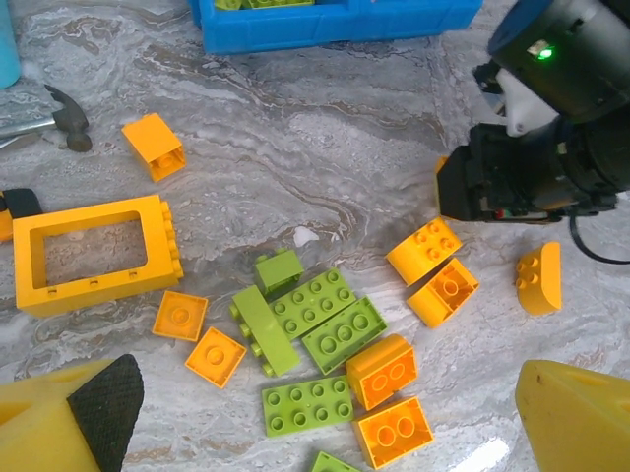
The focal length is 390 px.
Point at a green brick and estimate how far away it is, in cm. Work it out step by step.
Location: (316, 403)
Edges: (264, 413), (350, 398)
Span in the image = sqrt((350 - 264)^2 + (413 - 398)^2) = 87 px
Real span: about 6.3 cm
Depth = focal length * real span / span in the image = 390 * 6.3 / 87 = 28.2 cm
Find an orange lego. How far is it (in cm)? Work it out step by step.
Location: (384, 369)
Edges: (352, 389), (414, 350)
Span in the image = sqrt((414 - 352)^2 + (389 - 350)^2) = 73 px
Real span: about 5.3 cm
Depth = focal length * real span / span in the image = 390 * 5.3 / 73 = 28.3 cm
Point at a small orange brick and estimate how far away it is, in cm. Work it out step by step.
Location: (182, 312)
Edges: (158, 311), (202, 321)
Span in the image = sqrt((202 - 158)^2 + (321 - 311)^2) = 45 px
Real span: about 3.2 cm
Depth = focal length * real span / span in the image = 390 * 3.2 / 45 = 27.7 cm
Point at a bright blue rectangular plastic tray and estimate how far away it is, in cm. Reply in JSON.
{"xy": [257, 29], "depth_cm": 35.7}
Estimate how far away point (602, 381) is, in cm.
7.6
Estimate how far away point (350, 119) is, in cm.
39.5
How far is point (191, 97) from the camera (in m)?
0.37
